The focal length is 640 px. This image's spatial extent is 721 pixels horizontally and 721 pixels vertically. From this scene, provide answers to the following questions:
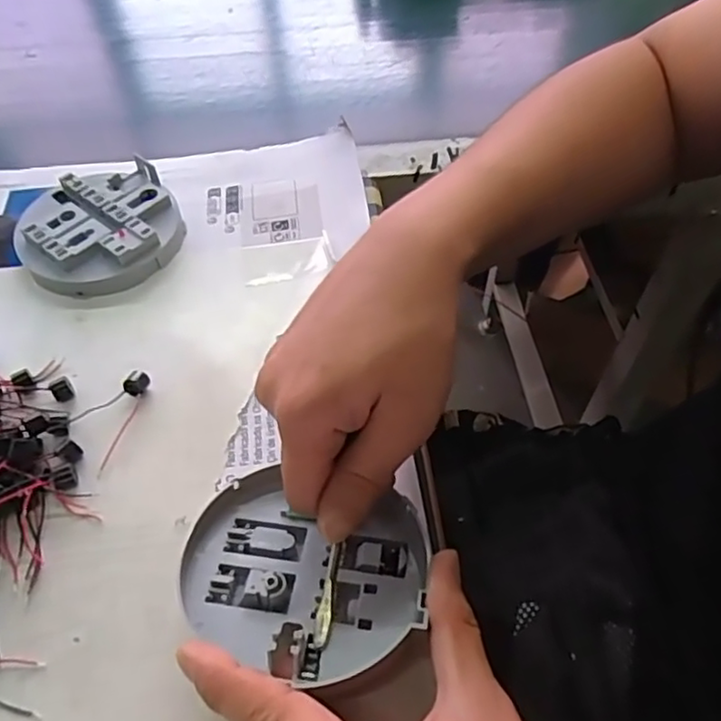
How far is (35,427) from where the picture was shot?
0.33 metres

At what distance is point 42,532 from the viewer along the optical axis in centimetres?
31.1

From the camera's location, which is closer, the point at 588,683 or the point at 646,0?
the point at 588,683

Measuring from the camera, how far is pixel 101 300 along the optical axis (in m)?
0.40

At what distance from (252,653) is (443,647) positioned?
0.247ft

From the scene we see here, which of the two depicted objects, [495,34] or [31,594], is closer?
[31,594]

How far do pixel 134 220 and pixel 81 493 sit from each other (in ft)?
0.58

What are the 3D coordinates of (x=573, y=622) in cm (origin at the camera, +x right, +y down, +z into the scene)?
(12.5, 15.3, 37.5)

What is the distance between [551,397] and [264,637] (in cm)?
90.0

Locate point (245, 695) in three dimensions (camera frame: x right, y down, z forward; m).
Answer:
(-0.040, 0.115, 0.220)

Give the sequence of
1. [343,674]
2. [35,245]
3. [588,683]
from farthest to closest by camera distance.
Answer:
[35,245] > [588,683] > [343,674]

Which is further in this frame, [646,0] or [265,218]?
[646,0]

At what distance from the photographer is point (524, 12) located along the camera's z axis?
2.866 ft

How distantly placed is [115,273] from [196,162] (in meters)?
0.13

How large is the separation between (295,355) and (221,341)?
13.3 centimetres

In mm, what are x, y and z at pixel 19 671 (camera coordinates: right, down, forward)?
(-146, 133, 275)

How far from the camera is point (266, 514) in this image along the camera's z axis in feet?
0.98

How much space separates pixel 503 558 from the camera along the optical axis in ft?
1.41

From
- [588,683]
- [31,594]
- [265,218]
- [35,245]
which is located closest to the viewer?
[31,594]

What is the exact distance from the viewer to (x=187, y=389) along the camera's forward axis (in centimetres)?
35.7

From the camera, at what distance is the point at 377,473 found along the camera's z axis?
26.0cm

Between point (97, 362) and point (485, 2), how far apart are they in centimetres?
74.0

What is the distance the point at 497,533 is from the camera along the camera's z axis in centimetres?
46.0
